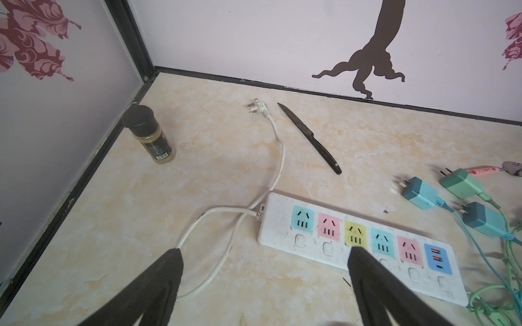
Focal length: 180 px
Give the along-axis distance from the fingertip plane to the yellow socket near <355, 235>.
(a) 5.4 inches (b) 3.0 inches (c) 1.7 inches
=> a
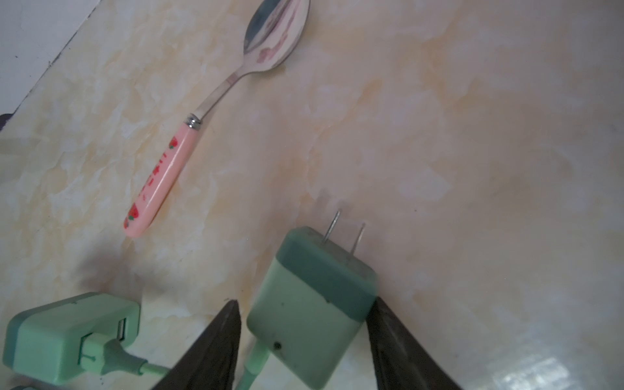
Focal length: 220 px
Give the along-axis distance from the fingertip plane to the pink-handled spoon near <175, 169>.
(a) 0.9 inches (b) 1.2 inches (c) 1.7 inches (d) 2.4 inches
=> d
